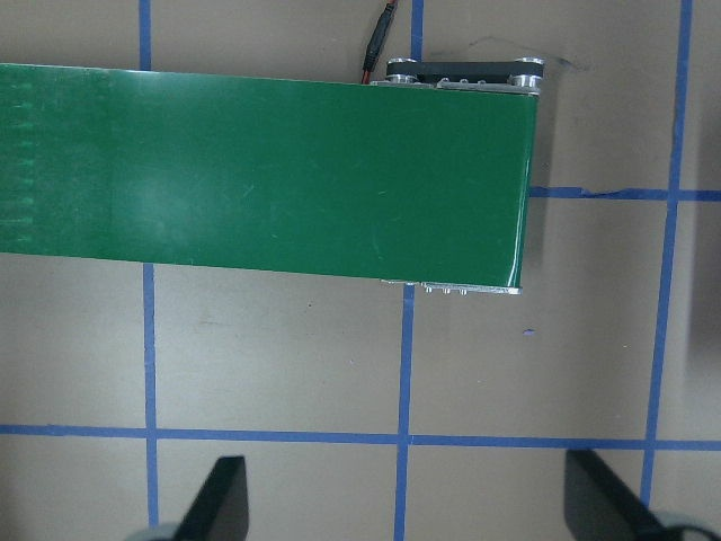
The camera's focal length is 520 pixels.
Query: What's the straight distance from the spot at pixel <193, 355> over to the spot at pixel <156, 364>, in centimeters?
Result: about 3.7 cm
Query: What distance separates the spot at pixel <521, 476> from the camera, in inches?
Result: about 19.8 in
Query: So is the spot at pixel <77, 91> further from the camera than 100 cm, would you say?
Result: no
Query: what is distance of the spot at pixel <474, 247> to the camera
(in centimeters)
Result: about 40.8 cm
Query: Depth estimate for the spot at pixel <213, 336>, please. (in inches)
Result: about 19.3 in
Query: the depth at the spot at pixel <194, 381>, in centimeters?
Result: about 49.5 cm
